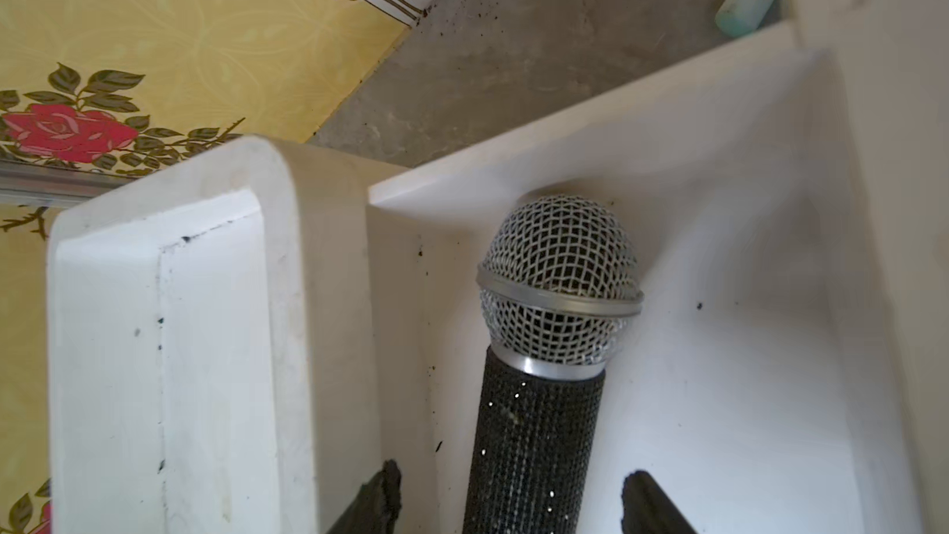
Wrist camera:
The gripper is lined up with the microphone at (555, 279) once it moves 0.5 inches to the right and 1.4 inches up.
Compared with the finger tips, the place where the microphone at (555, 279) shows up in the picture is higher.
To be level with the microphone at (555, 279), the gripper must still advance 1.3 inches.
